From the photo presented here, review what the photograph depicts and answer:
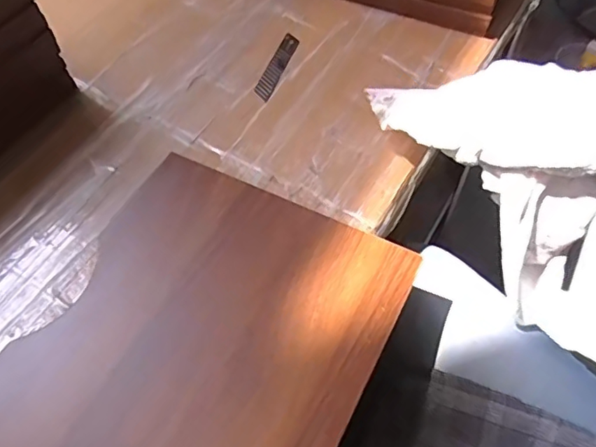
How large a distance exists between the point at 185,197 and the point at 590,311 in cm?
125.7

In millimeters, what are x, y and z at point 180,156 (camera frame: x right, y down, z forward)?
(-104, -59, 467)

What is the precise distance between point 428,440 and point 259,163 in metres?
0.28

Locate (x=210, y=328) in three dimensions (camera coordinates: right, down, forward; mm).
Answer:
(-66, 79, 400)

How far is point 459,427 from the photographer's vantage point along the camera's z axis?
0.45 meters

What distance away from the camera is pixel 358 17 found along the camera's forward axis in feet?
1.96

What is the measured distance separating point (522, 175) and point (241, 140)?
24.2 centimetres

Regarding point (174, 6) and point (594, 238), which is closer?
point (174, 6)

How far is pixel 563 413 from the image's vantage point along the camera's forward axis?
1.413ft

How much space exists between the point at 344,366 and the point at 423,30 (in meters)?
0.40

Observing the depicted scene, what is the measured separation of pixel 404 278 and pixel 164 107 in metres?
0.29

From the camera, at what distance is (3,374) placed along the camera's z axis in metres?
0.36

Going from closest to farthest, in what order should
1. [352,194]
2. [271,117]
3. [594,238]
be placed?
[352,194]
[271,117]
[594,238]

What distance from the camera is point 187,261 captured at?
42.7 cm

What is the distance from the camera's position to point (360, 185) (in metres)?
0.47

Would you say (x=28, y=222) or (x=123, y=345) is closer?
(x=123, y=345)

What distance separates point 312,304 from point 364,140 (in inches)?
6.94

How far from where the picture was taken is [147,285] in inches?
16.32

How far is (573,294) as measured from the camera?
1.38m

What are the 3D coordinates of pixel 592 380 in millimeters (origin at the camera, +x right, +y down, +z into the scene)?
(253, 135, 467)

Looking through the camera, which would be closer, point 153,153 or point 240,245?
point 240,245

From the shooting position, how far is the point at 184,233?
1.438 ft

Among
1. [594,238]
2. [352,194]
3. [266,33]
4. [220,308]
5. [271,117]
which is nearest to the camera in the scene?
[220,308]
